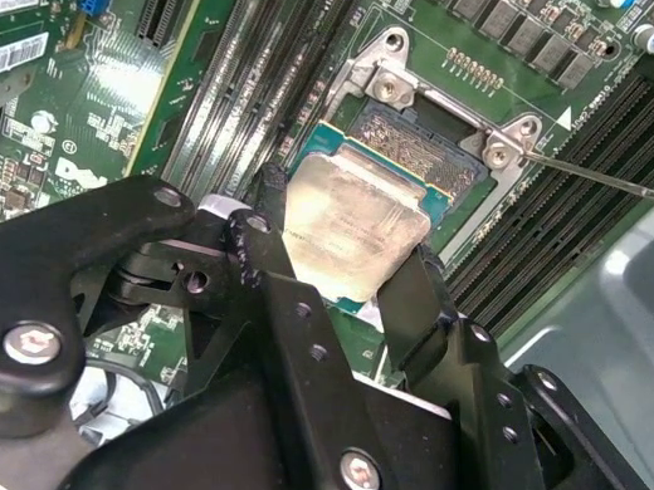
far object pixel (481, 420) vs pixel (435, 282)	pixel (435, 282)
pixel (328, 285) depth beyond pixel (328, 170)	21 millimeters
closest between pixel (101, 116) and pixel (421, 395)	pixel (421, 395)
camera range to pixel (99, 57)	162 millimeters
